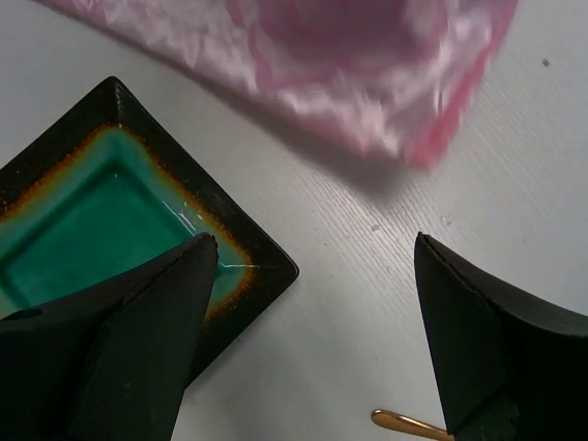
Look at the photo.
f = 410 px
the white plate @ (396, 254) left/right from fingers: Not in the image
